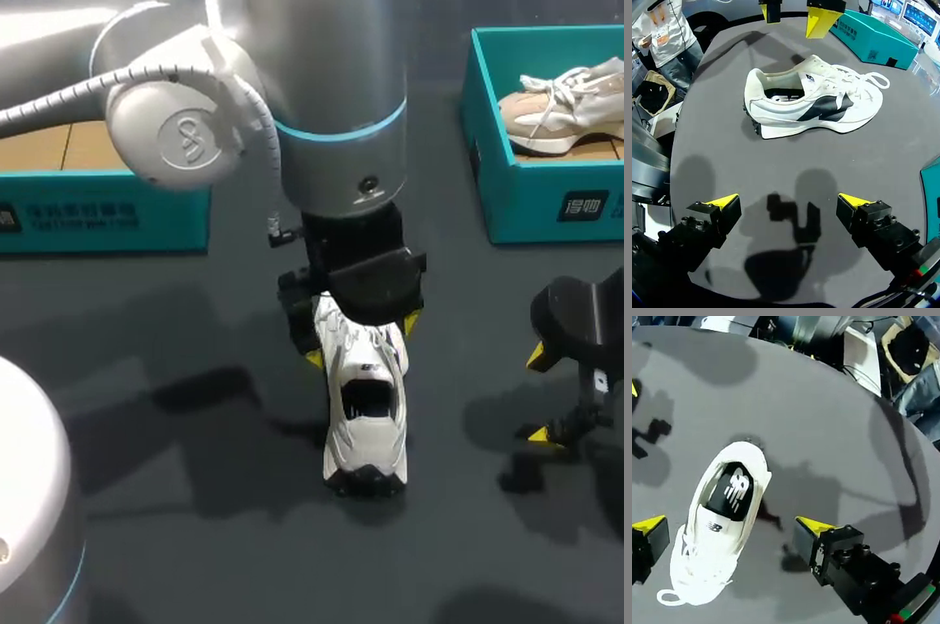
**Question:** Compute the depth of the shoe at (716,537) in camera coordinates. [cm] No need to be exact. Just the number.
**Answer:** 18

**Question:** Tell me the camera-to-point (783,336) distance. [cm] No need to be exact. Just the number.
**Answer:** 57

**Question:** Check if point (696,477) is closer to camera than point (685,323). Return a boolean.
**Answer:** true

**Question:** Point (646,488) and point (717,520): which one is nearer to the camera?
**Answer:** point (717,520)

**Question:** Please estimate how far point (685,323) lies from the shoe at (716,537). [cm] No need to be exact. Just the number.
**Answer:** 167

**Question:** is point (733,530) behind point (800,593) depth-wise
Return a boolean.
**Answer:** false

